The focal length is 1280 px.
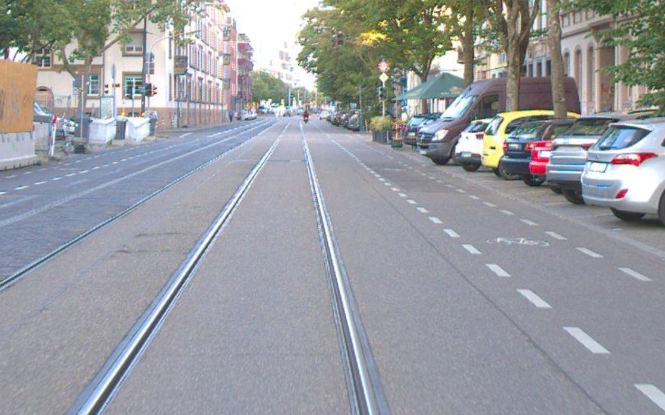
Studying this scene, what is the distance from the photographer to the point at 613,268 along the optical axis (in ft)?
44.1

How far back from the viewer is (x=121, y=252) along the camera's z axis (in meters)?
14.4

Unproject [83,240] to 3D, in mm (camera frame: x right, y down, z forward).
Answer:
(-3063, 382, 15798)

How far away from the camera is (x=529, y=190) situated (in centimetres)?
2708

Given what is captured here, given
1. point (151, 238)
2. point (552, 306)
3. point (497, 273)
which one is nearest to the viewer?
point (552, 306)

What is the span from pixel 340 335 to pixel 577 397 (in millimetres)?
2194

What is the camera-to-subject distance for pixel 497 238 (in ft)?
53.5

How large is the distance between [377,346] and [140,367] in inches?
64.9

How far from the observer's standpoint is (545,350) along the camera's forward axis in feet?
28.2

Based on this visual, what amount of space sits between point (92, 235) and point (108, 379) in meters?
8.89

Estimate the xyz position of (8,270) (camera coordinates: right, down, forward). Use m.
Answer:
(-3.21, 0.59, 12.77)

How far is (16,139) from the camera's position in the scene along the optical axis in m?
37.7

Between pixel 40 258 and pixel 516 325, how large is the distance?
6.15 metres

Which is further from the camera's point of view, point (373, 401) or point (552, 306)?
point (552, 306)

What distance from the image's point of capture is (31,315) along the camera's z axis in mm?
9933

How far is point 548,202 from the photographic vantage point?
2342 centimetres

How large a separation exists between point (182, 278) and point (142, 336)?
323 centimetres

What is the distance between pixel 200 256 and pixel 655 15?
9.82m

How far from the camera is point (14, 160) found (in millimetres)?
37235

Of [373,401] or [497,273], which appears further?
[497,273]

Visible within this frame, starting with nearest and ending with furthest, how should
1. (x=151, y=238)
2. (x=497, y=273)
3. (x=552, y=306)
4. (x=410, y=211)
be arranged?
(x=552, y=306)
(x=497, y=273)
(x=151, y=238)
(x=410, y=211)

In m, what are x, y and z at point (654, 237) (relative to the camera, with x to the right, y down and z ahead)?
(4.17, 0.36, 16.66)
